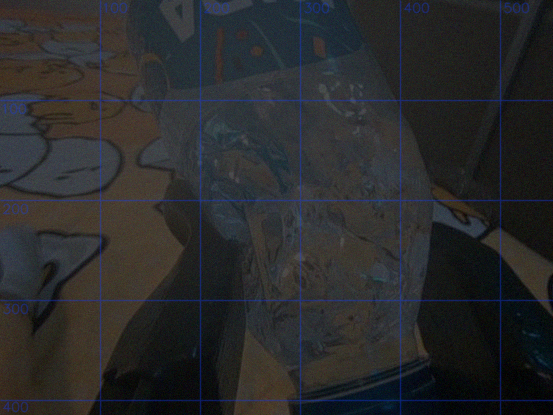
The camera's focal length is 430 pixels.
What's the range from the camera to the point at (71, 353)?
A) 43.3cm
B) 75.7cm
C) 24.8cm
C) 24.8cm
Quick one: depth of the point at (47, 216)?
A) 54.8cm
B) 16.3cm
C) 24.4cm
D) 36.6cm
D) 36.6cm
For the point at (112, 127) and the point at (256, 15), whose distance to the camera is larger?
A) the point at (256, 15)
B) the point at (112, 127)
B) the point at (112, 127)
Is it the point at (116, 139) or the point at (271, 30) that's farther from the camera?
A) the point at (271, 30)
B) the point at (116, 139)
B) the point at (116, 139)
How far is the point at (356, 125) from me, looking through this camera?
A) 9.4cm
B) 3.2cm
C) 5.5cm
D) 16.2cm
A) 9.4cm
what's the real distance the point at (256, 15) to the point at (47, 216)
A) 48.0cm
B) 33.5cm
B) 33.5cm
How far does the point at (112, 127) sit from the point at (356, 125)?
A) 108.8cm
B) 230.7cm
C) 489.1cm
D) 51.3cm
D) 51.3cm
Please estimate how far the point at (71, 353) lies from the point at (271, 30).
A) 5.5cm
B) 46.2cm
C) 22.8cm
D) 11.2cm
C) 22.8cm
